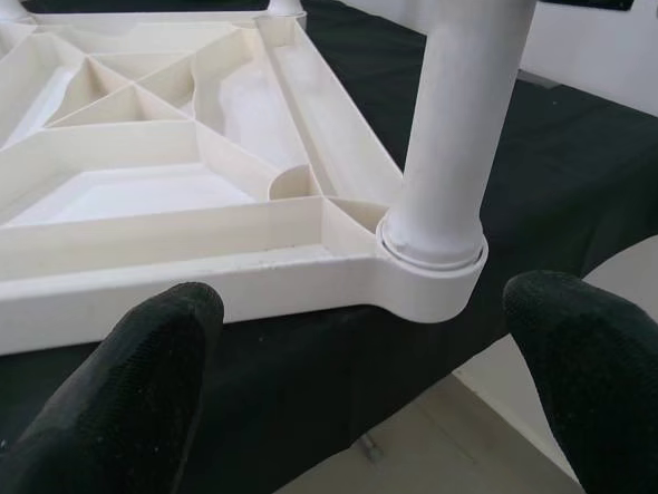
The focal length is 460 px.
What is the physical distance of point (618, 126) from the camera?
477 mm

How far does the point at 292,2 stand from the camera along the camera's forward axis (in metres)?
0.583

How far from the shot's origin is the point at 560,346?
8.0 centimetres

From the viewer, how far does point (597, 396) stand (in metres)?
0.072

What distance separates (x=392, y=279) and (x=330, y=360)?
57mm

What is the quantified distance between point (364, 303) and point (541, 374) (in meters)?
0.170

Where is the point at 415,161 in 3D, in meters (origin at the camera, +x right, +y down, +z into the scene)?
(0.041, -0.041, 0.217)

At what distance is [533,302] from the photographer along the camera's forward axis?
3.55 inches

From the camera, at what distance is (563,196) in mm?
371

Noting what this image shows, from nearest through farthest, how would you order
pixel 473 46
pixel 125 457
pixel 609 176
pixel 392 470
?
pixel 125 457 < pixel 473 46 < pixel 609 176 < pixel 392 470

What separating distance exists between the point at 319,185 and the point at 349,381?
121mm

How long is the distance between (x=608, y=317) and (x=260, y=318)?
19.2 centimetres

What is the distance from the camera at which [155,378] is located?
7.0cm

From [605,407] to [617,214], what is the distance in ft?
1.431

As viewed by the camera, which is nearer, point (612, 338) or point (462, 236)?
point (612, 338)

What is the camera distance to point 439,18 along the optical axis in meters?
0.174

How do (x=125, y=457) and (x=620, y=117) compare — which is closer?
(x=125, y=457)

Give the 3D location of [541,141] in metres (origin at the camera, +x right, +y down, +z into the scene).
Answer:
(0.208, -0.104, 0.441)

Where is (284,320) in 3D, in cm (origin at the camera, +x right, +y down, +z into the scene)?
(-2.3, 4.0, 24.6)

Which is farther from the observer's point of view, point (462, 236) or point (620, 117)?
point (620, 117)

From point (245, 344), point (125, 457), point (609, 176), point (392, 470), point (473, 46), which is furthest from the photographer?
point (392, 470)

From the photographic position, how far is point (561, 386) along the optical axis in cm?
8.0

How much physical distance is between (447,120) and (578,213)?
255mm
